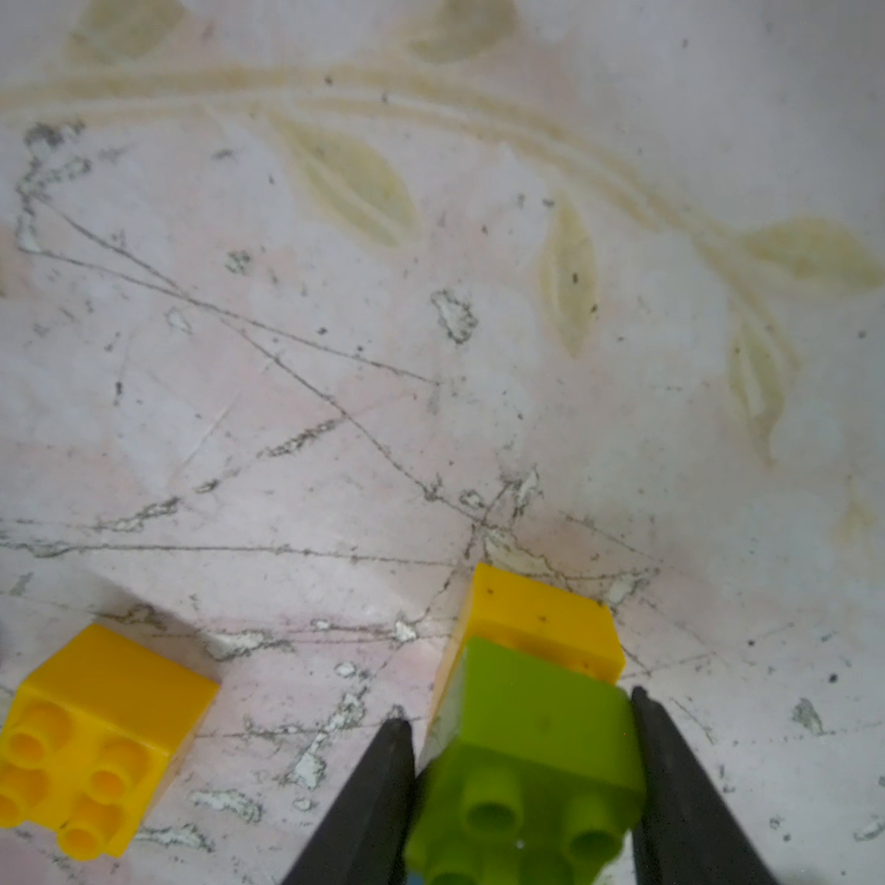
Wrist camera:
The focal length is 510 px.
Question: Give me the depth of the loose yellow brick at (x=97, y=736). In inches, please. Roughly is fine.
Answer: approx. 4 inches

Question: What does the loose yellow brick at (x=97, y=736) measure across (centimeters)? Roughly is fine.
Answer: approx. 3 centimeters

